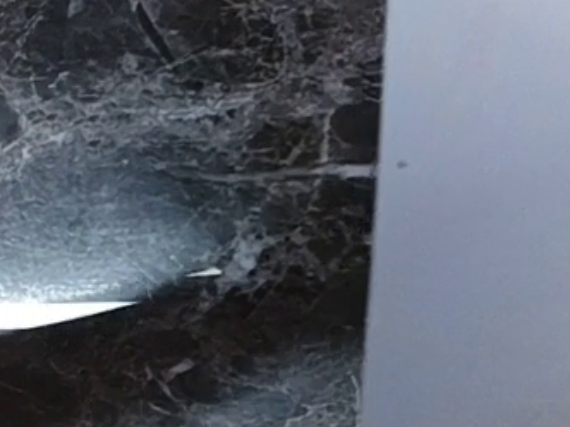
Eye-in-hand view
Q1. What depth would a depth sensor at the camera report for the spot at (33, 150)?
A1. 143 millimeters

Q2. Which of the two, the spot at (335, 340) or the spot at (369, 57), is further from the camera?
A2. The spot at (335, 340)

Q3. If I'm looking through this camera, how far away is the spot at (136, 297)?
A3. 158 millimeters

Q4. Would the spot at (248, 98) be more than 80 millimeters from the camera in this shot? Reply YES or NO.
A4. YES

